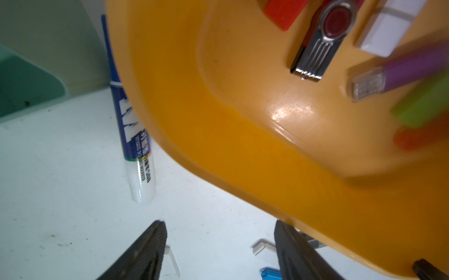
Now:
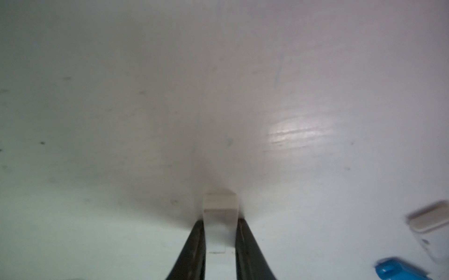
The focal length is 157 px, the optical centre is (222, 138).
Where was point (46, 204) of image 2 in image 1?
[89, 259]
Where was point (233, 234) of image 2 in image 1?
[169, 263]
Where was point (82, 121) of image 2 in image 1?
[104, 230]
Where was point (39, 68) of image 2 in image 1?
[91, 219]
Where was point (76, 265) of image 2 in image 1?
out of view
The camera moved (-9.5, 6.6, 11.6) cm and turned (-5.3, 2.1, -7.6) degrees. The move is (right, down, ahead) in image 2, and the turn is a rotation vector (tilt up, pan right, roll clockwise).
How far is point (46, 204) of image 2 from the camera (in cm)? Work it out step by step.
In image 1: (89, 259)
Lens distortion: small, but non-square pixels can throw off triangulation
Depth ≈ 8.1 cm
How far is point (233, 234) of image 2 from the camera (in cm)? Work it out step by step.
In image 1: (169, 263)
Lens distortion: small, but non-square pixels can throw off triangulation
Depth ≈ 8.5 cm
